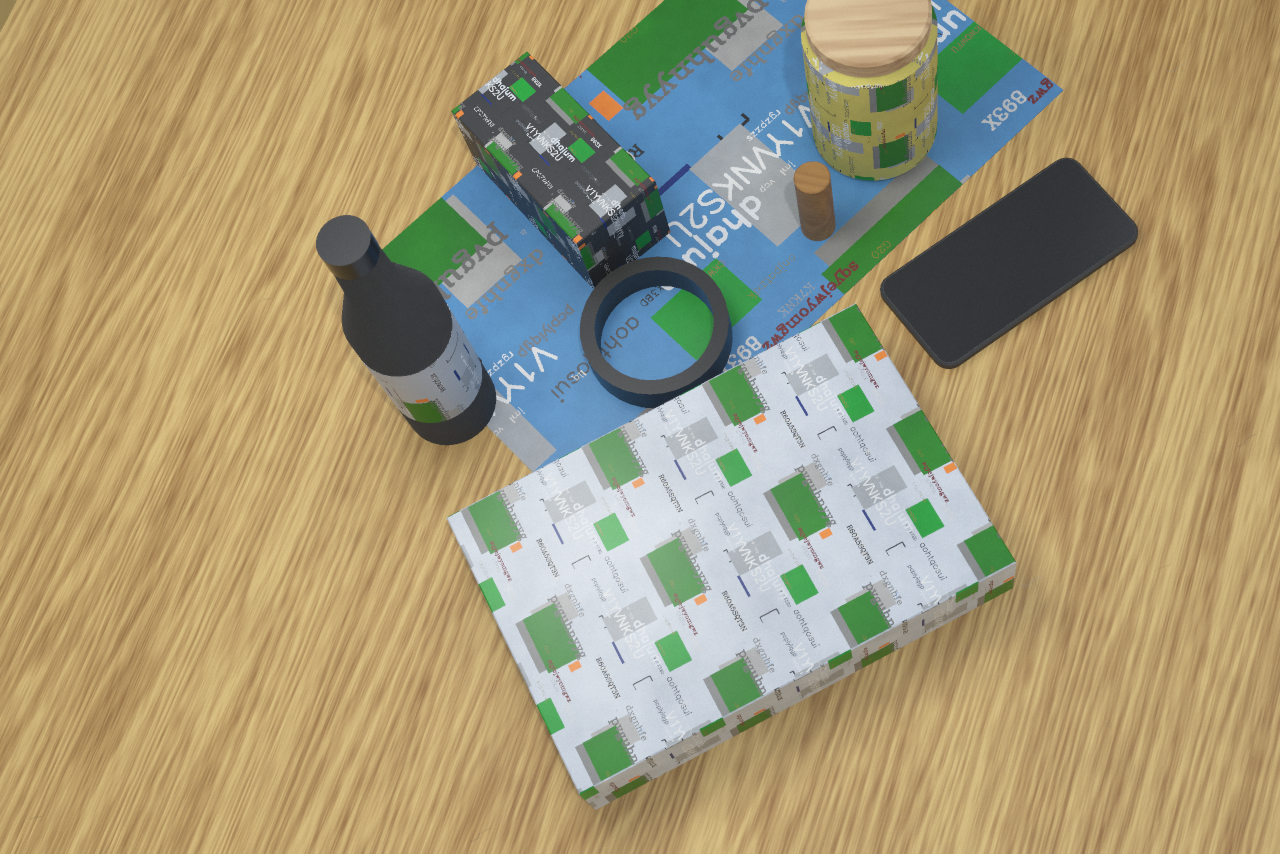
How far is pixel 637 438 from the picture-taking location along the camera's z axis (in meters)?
1.080

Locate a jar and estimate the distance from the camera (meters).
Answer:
(871, 83), 1.066 meters

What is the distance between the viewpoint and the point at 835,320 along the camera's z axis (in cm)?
108.8

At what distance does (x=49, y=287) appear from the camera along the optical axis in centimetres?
124.5

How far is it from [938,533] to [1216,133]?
34.1cm

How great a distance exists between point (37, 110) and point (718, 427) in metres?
0.578

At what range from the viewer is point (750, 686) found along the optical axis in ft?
3.332

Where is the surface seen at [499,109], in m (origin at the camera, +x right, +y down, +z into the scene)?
(-0.090, -0.204, 1.157)

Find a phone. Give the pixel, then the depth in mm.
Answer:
[1008, 262], 1134 mm

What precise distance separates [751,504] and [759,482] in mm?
14

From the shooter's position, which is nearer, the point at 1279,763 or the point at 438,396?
the point at 1279,763

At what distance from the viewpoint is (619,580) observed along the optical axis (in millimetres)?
1050

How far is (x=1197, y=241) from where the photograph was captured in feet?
3.705

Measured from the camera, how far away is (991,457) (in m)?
1.099

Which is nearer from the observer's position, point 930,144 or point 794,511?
point 794,511

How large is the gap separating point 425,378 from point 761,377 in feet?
0.656

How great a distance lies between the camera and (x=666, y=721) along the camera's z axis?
101.6cm

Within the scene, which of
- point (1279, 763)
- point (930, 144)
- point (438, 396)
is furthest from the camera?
point (930, 144)

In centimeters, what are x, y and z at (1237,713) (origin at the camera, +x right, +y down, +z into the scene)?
(33.9, 16.2, 102.3)
